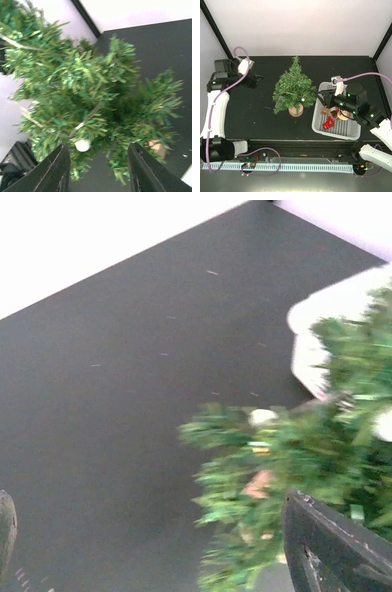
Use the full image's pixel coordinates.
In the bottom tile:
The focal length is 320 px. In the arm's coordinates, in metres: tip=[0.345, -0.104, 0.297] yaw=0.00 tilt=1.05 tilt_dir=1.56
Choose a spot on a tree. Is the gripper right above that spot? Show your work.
Tree: at (311, 479)
Where the gripper would land: (146, 587)
Offset right in the image: about 0.078 m
Offset up in the image: about 0.029 m
Image right, in the arm's axes = (cos(yaw), sin(yaw)) = (cos(0.00), sin(0.00)) = (1.000, 0.000)
Image up, in the arm's axes = (-sin(yaw), cos(yaw)) = (0.000, 1.000)
Move = offset right * image right + offset up * image up = 0.078 * (1.000, 0.000) + 0.029 * (0.000, 1.000) = (0.078, 0.029) m
Target = tip + move = (0.345, -0.104) + (0.078, 0.029) = (0.423, -0.075) m
Distance to move = sqrt(0.078^2 + 0.029^2) = 0.083 m
Lined up (within 0.02 m)? 0.083 >= 0.02, so no
